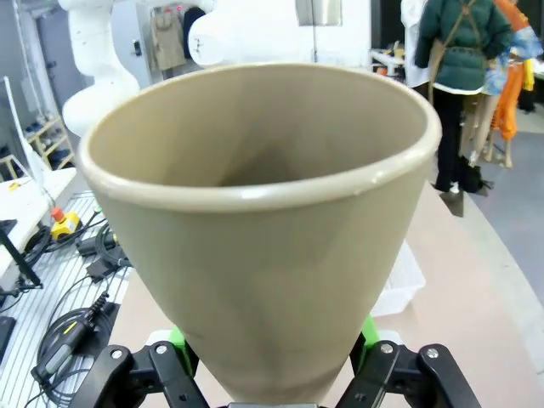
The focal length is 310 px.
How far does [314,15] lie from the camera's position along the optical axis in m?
3.297

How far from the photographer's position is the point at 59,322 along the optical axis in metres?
0.543

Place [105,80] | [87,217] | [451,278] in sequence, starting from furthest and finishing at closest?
1. [87,217]
2. [105,80]
3. [451,278]

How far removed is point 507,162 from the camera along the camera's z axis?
2173mm

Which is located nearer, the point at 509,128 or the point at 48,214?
the point at 48,214

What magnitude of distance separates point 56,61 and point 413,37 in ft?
14.806

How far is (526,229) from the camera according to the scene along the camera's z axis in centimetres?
158.9

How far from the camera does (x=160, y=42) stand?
3.131 metres

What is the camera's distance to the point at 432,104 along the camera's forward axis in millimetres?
1672

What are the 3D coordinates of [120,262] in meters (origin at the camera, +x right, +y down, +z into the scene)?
(-0.363, 0.110, 0.670)

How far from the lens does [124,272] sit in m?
0.673

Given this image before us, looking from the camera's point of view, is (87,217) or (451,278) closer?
(451,278)

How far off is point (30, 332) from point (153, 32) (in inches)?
142.25

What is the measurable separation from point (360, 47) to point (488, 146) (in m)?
2.202

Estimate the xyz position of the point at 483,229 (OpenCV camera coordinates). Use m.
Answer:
(1.343, 0.089, 1.653)

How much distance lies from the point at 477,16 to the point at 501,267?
141.4 centimetres

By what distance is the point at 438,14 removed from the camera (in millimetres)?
1240

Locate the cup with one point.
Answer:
(264, 230)
